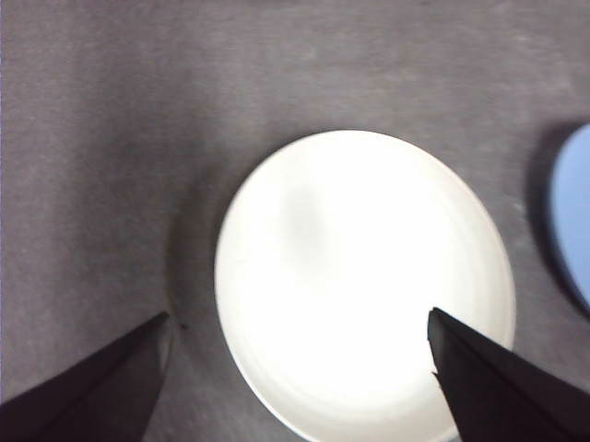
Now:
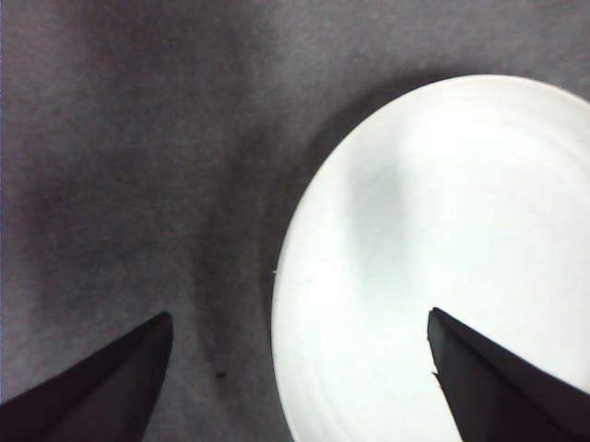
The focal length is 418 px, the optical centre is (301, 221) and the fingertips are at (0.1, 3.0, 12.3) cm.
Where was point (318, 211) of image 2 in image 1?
[246, 213]
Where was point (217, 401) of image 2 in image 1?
[181, 344]
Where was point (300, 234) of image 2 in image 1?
[233, 226]
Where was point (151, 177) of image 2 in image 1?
[138, 196]
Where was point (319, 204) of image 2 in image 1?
[246, 209]
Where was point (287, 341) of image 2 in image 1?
[228, 308]
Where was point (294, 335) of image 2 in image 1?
[233, 303]
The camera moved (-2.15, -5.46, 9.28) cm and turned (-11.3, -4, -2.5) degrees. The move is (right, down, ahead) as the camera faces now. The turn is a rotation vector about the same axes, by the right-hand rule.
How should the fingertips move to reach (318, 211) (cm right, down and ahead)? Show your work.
Same point in image 1: (246, 213)
Lens distortion: small
With the camera's turn undone = (246, 213) rotated by (11.3, 4, 2.5) degrees = (277, 128)
Parallax in y = 128 - 211 = -83 px
Pixels from centre = 128 - 221 = -93 px
Depth = (focal length × move down - pixels from centre × move ahead) / parallax = (418 × (-5.46) - (-93) × 9.28) / (-83) = (-2282.28 - (-863.04)) / (-83) = -1419.24 / (-83) = 17.1 cm
Right of the camera = (x - centre x) × depth / focal length = (318 - 301) × 17.1 / 418 = 0.7 cm
Down from the camera = (y - centre y) × depth / focal length = (211 - 221) × 17.1 / 418 = -0.4 cm
Offset = (right, down, depth) - fingertips = (0.7, -0.4, 17.1) - (0.1, 3.0, 12.3) = (0.6, -3.4, 4.8) cm
Would the fingertips close on that exact spot? no
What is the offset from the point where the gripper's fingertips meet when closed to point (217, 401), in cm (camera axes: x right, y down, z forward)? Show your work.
Same point in image 1: (181, 344)
Lens distortion: small
With the camera's turn undone = (181, 344) rotated by (11.3, 4, 2.5) degrees = (213, 253)
Parallax in y = 253 - 401 = -148 px
Pixels from centre = 253 - 221 = 32 px
Depth = (focal length × move down - pixels from centre × move ahead) / parallax = (418 × (-5.46) - 32 × 9.28) / (-148) = (-2282.28 - 296.96) / (-148) = -2579.24 / (-148) = 17.4 cm
Right of the camera = (x - centre x) × depth / focal length = (217 - 301) × 17.4 / 418 = -3.5 cm
Down from the camera = (y - centre y) × depth / focal length = (401 - 221) × 17.4 / 418 = 7.5 cm
Offset = (right, down, depth) - fingertips = (-3.5, 7.5, 17.4) - (0.1, 3.0, 12.3) = (-3.6, 4.5, 5.1) cm
Would the fingertips close on that exact spot? no
